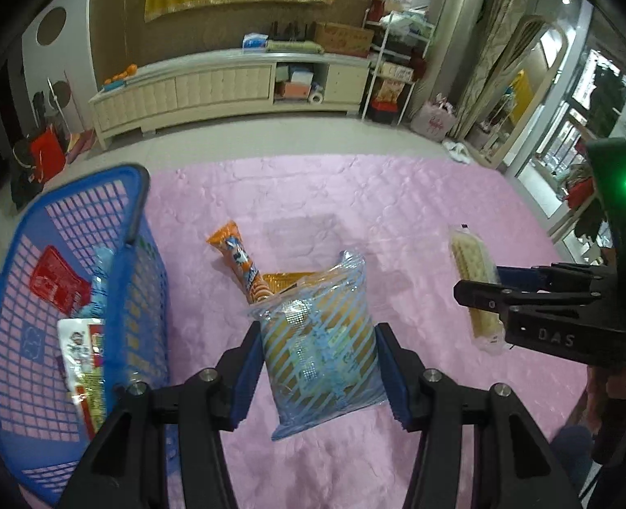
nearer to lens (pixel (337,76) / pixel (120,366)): pixel (120,366)
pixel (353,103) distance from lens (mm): 1398
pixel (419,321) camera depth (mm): 248
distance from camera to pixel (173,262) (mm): 249
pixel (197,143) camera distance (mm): 1099
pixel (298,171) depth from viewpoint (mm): 363
